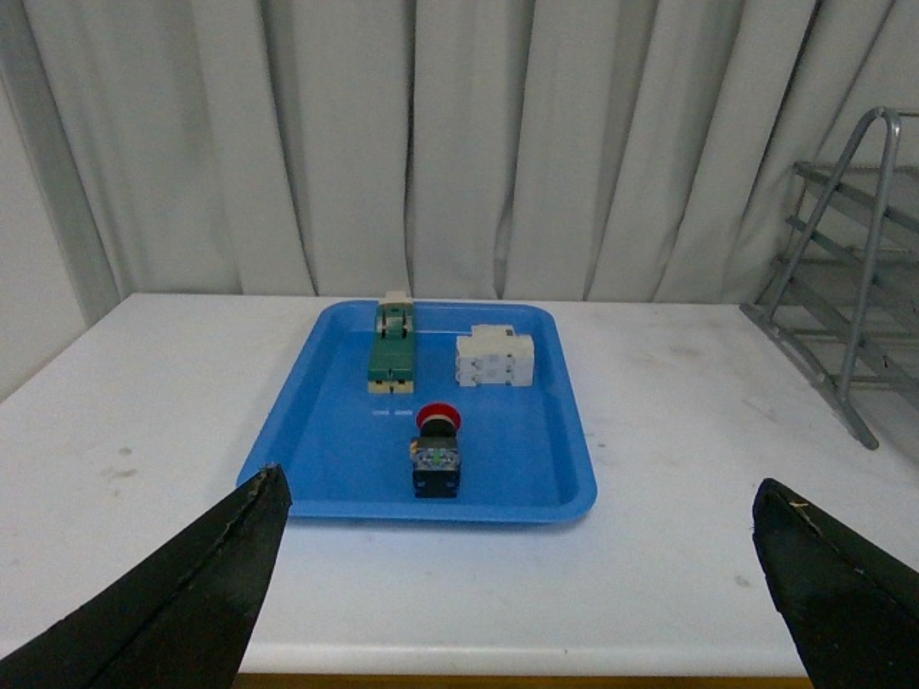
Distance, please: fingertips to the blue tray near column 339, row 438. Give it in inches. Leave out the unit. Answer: 17
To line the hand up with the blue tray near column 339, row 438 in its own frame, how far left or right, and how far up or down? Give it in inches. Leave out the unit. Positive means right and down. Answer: -5, 10
